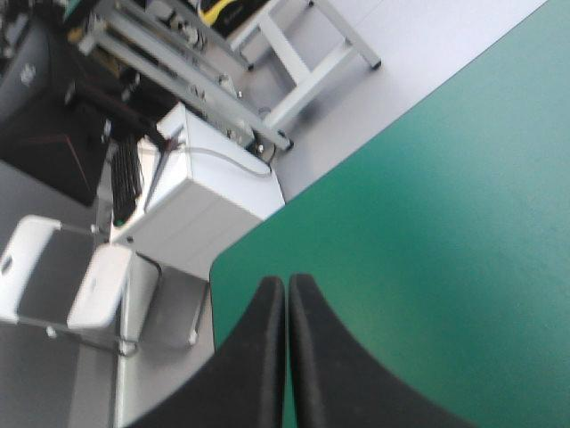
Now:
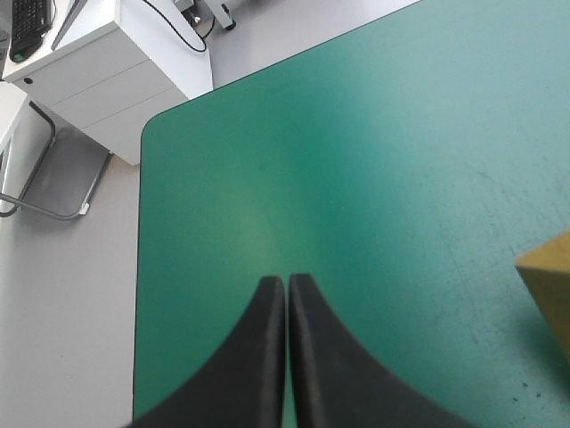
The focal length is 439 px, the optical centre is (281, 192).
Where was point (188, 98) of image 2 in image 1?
[261, 219]
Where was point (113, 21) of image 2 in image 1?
[186, 178]
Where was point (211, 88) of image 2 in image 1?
[282, 203]
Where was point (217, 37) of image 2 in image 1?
[281, 158]
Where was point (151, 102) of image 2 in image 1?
[231, 232]
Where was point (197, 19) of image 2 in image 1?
[261, 148]
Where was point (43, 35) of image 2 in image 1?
[136, 201]
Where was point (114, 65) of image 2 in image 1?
[194, 210]
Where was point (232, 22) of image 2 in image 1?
[290, 143]
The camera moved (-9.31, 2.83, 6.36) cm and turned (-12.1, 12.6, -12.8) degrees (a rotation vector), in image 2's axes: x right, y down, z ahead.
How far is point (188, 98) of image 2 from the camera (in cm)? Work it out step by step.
Same point in image 1: (261, 219)
Lens distortion: small
Corrected for the turn = (261, 219) rotated by (12.1, -12.6, 12.8) degrees = (166, 109)
Disparity in x = 166 - 188 = -22 px
Pixels from centre = 166 - 281 = -115 px
Depth = (focal length * move right - pixels from centre * move ahead) / disparity = (439 * (-9.31) - (-115) * 6.36) / (-22) = (-4087.09 - (-731.4)) / (-22) = -3355.69 / (-22) = 152.5 cm
